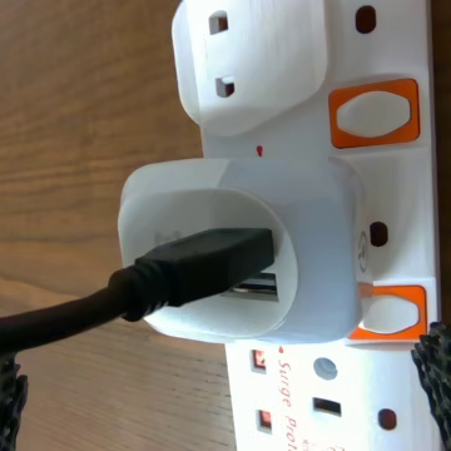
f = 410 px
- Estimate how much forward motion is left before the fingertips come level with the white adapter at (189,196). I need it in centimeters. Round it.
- 2 centimeters
